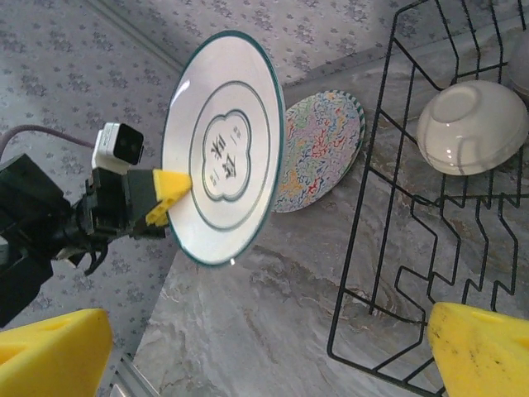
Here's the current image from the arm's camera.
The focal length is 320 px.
Query: The dish rack seen at [494, 200]: left or right of the hand? Format: JSON
Result: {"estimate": "right"}
Query: Which way must you shift to be aligned with the white plate seen at [225, 124]: left or right? Format: JSON
Result: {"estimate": "left"}
Query: Along the line the hand is pointing, how far ahead of the fingertips does the dish rack seen at [494, 200] lie? I need it in mm. No need to be exact. Format: JSON
Result: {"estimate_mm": 263}
Query: Give the vertical distance between the gripper's pointing direction and the white plate seen at [225, 124] in the hand-mounted camera view. I need it in mm. No need to be exact. Format: JSON Use signs: + is down.
Result: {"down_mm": -8}
